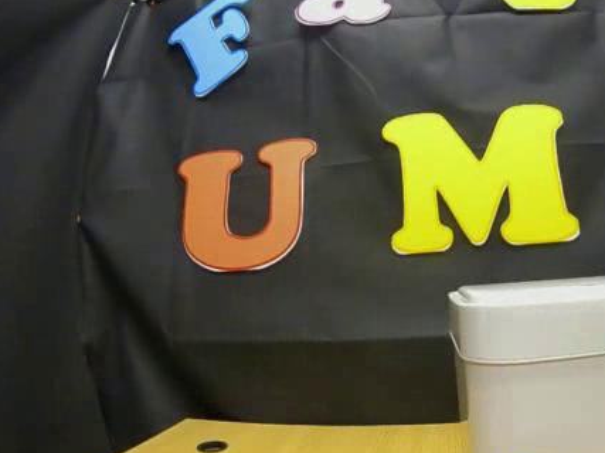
Prompt: What is the distance between the spot at pixel (258, 442) and the white garbage bin at (577, 404), measured point to point? A rough figure will do. Don't use digits.
Response: Fifty-nine centimetres.

Prompt: Camera distance of the spot at pixel (284, 354)? A rough figure will do. Don't use digits.
Response: Eighty centimetres.

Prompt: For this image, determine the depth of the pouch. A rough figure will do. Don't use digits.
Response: Pouch not visible.

Prompt: What is the true 3D distance from the spot at pixel (400, 84) to the spot at pixel (187, 281)? A rough figure will do. Don't use digits.
Response: Sixty-one centimetres.

